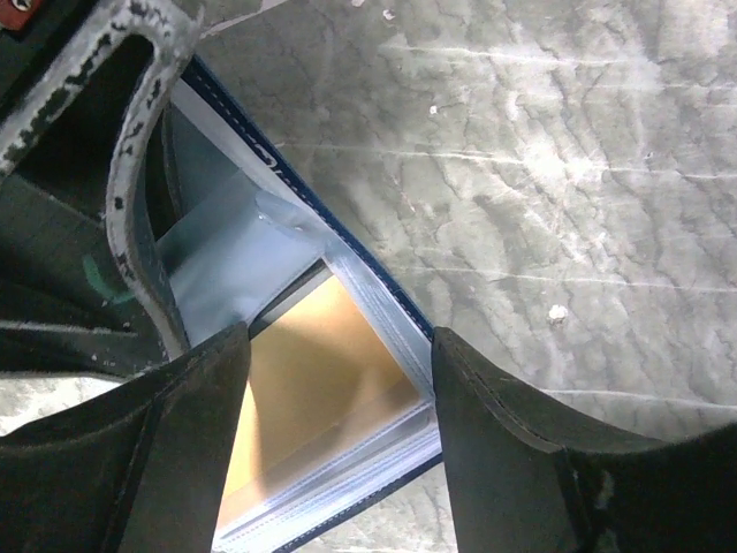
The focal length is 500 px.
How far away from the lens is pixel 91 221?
0.322ft

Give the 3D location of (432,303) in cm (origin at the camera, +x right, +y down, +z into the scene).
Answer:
(2.1, 0.9, 16.4)

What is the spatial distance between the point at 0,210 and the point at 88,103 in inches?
1.33

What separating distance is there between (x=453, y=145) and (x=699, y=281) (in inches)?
3.44

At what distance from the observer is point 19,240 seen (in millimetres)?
99

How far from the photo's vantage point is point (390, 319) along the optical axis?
0.507 ft

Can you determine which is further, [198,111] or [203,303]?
[203,303]

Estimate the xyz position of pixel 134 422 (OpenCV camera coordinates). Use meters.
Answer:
(-0.037, 0.023, 0.077)

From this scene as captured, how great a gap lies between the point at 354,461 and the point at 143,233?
0.327 feet

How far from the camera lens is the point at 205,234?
15.0 centimetres

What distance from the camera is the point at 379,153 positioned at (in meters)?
0.151

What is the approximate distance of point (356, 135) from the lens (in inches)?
5.88

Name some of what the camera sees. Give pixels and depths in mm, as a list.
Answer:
- open holder [365, 288]: 153 mm
- orange-tan credit card [320, 381]: 159 mm

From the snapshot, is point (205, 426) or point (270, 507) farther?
point (270, 507)

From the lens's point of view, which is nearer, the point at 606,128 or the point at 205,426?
the point at 205,426

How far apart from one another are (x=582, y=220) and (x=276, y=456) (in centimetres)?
12.1

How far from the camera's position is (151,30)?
62mm

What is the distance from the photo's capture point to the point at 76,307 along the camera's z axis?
116mm
